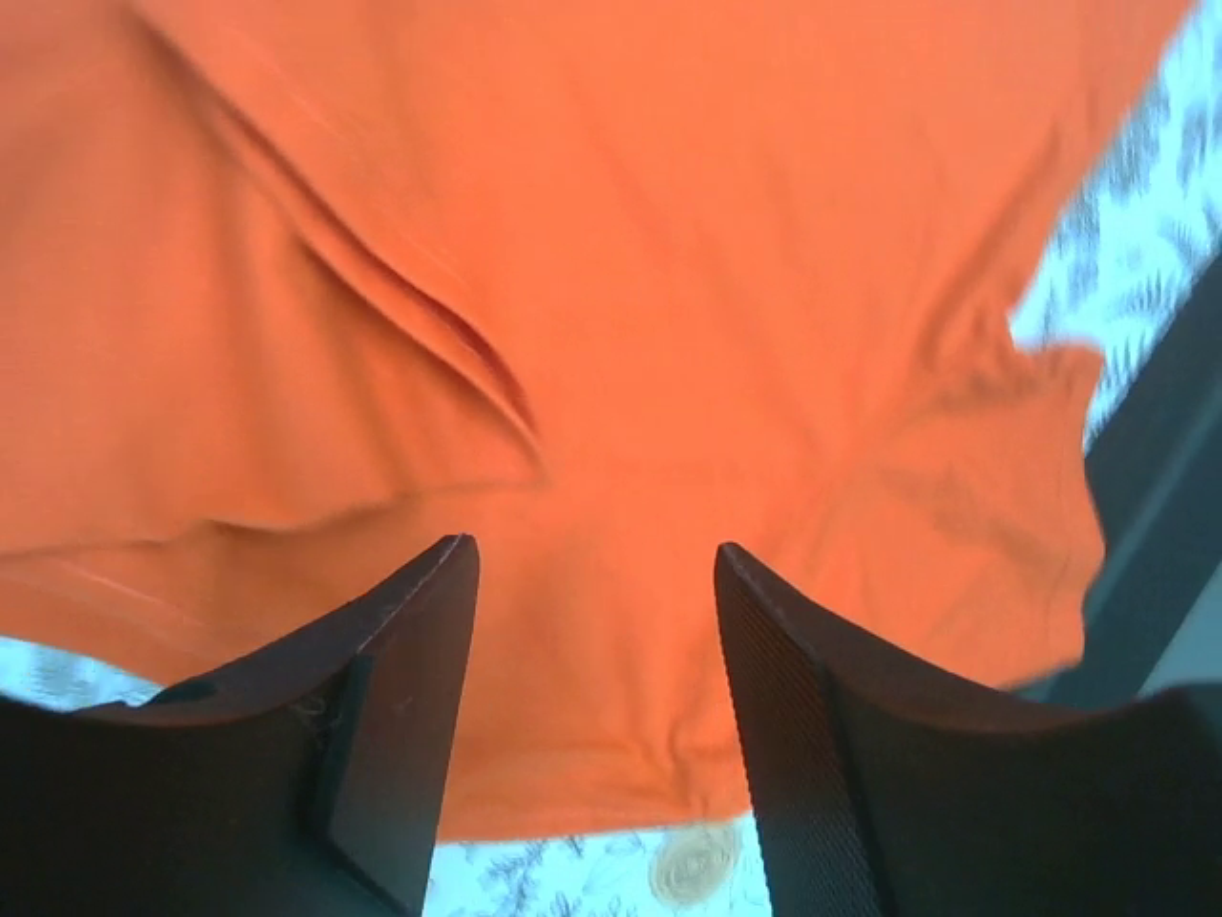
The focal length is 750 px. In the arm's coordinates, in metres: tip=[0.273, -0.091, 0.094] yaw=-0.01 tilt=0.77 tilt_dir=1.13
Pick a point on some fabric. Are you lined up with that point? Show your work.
Fabric: pixel (608, 291)
Going straight down, the gripper lands at: (491, 477)
Gap right in the picture ≈ 0.036 m
Gap up in the picture ≈ 0.054 m
Picture right, in the arm's axes = (cos(yaw), sin(yaw)) = (cos(-0.01), sin(-0.01)) = (1.000, -0.010)
Picture up, in the arm's axes = (-sin(yaw), cos(yaw)) = (0.010, 1.000)
Move = gap right × picture right + gap up × picture up = 0.036 × (1.000, -0.010) + 0.054 × (0.010, 1.000) = (0.037, 0.054) m
Goal = tip + move = (0.273, -0.091) + (0.037, 0.054) = (0.310, -0.037) m
Length of the move = √(0.037² + 0.054²) = 0.065 m
Lined up (within 0.02 m)? 0.065 ≥ 0.02, so no
